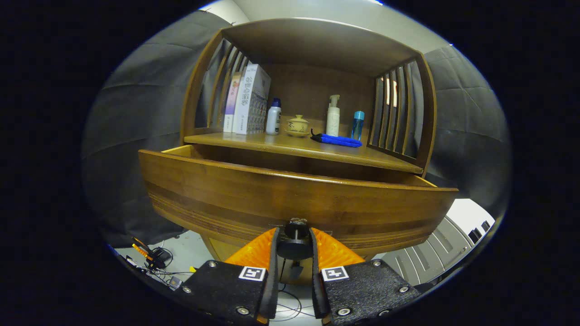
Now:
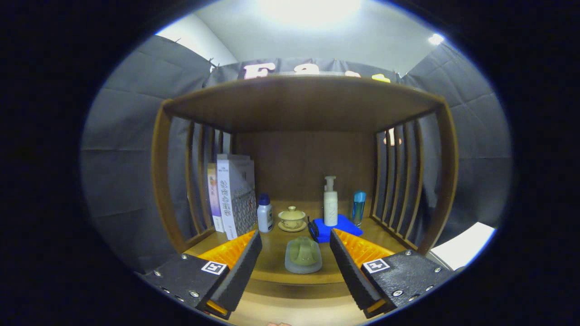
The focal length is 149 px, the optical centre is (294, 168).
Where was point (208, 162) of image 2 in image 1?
[235, 72]
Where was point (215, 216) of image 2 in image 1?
[228, 115]
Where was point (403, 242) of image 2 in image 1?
[400, 156]
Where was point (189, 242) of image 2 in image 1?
[197, 130]
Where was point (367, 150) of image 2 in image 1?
[368, 89]
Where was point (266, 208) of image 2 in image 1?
[277, 109]
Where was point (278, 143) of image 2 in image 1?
[293, 72]
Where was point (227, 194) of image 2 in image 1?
[249, 86]
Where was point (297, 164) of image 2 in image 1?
[307, 89]
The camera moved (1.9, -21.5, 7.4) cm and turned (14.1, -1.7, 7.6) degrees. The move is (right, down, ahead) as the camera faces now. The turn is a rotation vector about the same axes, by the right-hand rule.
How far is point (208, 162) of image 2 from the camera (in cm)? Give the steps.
Same point in image 1: (235, 72)
Lens distortion: too large to triangulate
Estimated depth ≈ 36.1 cm
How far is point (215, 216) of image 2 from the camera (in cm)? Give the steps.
Same point in image 1: (228, 115)
Lens distortion: too large to triangulate
Estimated depth ≈ 36.4 cm
